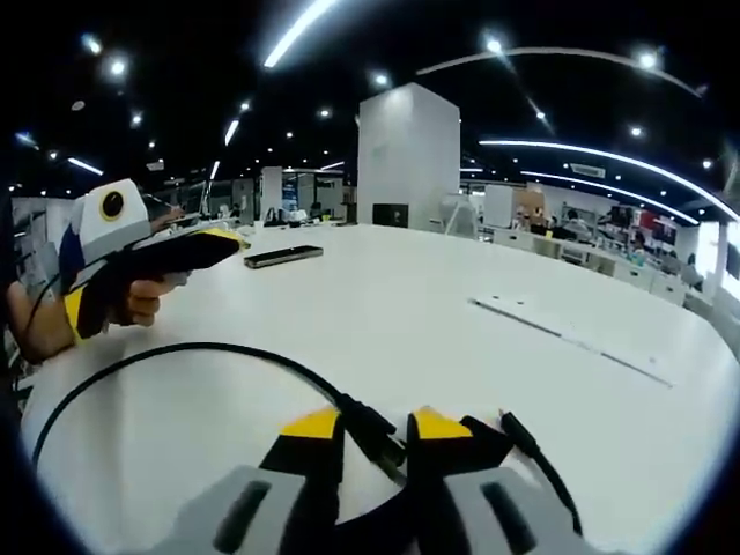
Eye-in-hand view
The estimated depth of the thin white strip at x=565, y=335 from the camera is 0.6 feet.
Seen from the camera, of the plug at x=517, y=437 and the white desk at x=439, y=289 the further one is the white desk.
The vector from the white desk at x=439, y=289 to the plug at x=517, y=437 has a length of 0.8 feet.
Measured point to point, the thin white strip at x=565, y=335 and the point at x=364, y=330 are 0.7 feet apart.
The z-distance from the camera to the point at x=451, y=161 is 8.6 feet.
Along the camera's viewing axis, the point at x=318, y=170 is 17.2 feet out.
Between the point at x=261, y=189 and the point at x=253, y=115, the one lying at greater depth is the point at x=261, y=189.
